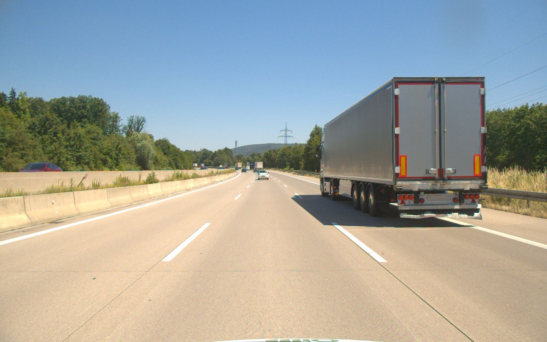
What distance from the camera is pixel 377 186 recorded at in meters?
15.0

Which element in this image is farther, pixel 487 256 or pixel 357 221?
pixel 357 221

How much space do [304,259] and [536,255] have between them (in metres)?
3.92

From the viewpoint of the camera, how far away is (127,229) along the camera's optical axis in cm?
1193

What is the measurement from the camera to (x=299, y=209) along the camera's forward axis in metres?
17.4

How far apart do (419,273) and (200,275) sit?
3205mm

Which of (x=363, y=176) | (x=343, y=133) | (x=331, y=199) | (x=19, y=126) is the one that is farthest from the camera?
(x=19, y=126)

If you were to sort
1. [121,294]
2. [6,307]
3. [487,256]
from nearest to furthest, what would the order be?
1. [6,307]
2. [121,294]
3. [487,256]

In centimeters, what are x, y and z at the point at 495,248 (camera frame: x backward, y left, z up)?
(-885, -419, -147)

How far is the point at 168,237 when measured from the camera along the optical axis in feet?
34.4

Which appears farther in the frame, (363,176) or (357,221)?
(363,176)

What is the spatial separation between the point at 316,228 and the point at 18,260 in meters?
6.77

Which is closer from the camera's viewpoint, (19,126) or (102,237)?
(102,237)

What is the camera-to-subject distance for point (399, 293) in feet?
18.7

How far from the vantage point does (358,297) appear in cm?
546

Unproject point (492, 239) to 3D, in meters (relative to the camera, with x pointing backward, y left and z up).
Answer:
(-9.84, -4.58, -1.46)

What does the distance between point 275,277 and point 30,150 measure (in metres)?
64.4

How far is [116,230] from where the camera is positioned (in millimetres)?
11827

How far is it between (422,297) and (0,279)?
18.5 ft

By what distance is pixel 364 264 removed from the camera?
292 inches

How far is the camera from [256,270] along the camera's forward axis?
697cm

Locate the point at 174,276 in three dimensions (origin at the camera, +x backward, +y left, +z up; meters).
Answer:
(-6.56, 1.47, -1.47)

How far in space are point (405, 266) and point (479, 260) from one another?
1.41 m
